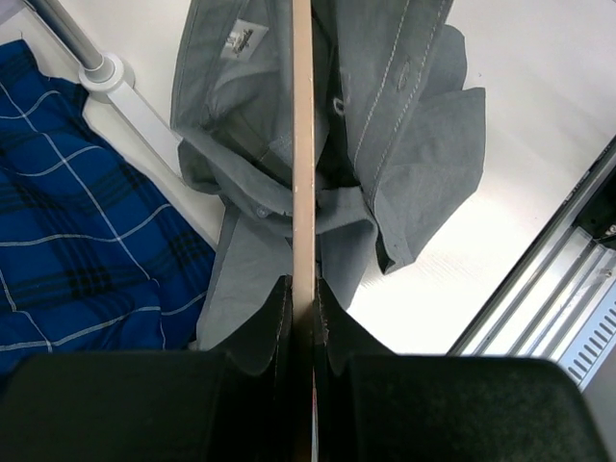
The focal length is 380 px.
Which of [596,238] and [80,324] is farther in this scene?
[596,238]

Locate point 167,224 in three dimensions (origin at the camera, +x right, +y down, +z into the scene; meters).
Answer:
(-0.153, -0.010, 0.404)

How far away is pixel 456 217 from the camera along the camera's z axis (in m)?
0.46

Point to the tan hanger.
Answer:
(302, 144)

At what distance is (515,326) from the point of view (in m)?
0.43

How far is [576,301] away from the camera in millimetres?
439

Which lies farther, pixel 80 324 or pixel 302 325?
pixel 80 324

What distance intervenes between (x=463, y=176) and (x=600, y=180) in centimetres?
20.7

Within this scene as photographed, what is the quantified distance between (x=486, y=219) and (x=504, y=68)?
8.74 inches

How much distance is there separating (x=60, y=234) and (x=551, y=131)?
587 mm

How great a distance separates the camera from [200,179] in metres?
0.41

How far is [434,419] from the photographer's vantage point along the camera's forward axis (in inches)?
1.21

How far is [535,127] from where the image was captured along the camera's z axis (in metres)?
0.49

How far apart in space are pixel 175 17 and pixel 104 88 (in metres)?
0.15

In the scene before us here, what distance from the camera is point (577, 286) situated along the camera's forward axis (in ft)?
1.46

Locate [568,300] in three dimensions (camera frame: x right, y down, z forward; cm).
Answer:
(30.6, 7.9, 43.9)

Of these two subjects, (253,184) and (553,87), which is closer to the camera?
(253,184)

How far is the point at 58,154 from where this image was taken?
1.337 ft
